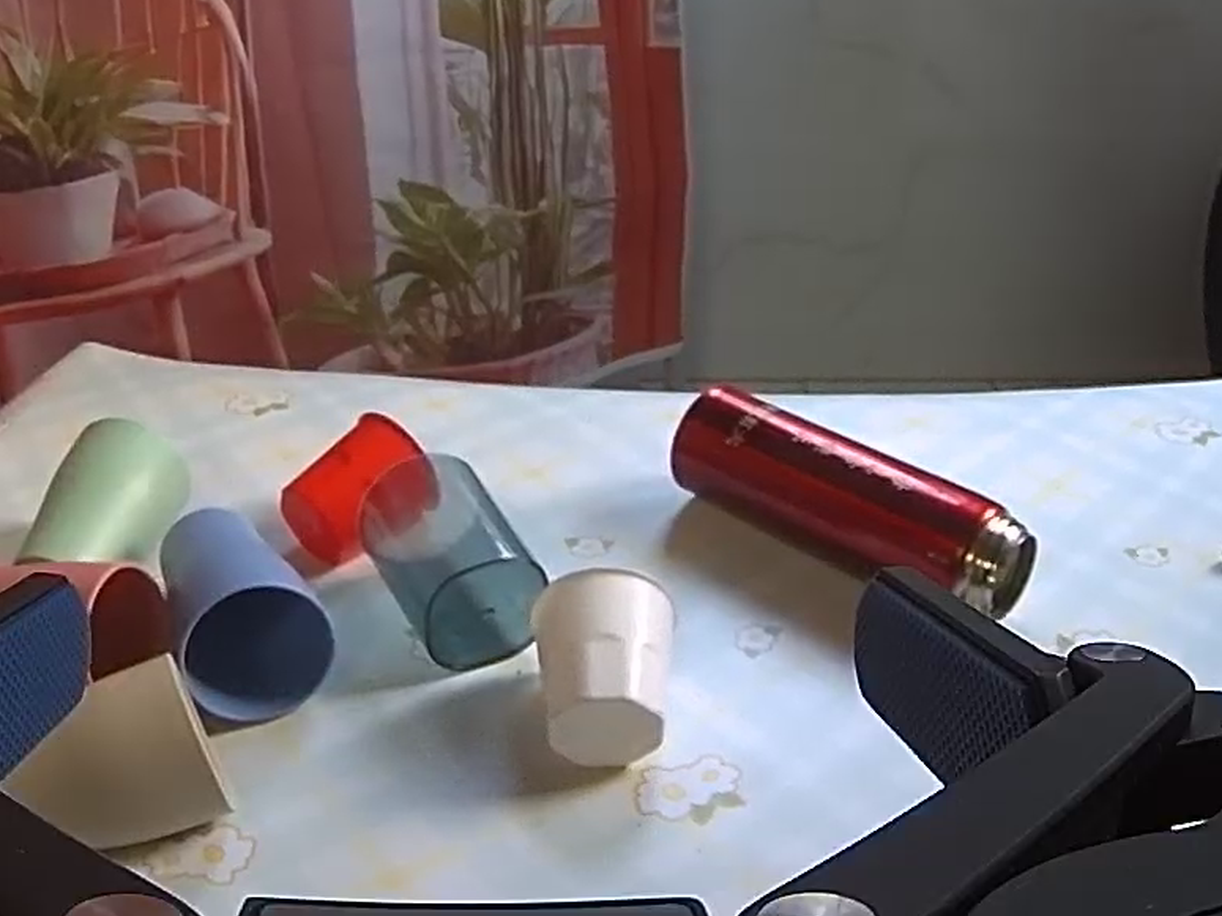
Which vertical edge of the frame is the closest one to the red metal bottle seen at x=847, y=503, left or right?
Right.
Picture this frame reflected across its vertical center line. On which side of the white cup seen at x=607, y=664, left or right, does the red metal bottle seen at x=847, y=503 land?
Left.
